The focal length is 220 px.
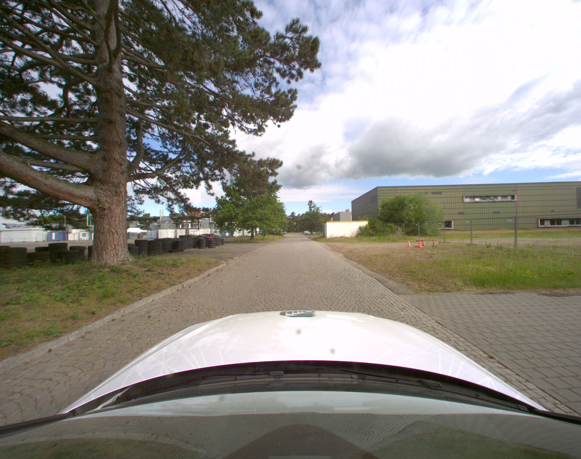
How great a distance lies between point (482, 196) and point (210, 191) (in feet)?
185

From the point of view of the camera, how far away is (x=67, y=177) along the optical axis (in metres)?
12.3

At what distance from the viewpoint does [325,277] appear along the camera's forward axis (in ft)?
23.0

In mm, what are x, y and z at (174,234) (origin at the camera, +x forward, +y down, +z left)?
(69645, 2051, 38315)

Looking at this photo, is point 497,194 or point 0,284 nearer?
point 0,284

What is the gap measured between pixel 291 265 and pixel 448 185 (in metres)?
49.9

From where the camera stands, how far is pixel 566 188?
4543cm

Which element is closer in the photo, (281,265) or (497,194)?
(281,265)

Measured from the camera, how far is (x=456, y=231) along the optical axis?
38.9 m

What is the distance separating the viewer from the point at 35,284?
18.5 ft

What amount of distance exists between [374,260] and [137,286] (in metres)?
9.31

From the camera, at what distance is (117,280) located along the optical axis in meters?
5.90

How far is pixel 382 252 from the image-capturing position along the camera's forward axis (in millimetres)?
14062

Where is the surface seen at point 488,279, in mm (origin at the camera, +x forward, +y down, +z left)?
(5615, 1313, -5001)

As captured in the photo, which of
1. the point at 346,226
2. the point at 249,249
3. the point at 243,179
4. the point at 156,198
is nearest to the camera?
the point at 243,179

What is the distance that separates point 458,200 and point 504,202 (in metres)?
9.60

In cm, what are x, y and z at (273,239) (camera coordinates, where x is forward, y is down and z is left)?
(3531, 185, 341)

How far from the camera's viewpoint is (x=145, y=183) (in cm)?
1326

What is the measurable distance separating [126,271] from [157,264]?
117cm

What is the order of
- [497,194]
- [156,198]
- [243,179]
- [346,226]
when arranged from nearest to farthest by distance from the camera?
[243,179]
[156,198]
[346,226]
[497,194]

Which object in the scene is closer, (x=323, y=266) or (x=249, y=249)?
(x=323, y=266)

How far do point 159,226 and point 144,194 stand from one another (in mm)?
61825

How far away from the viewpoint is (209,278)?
7.49 m
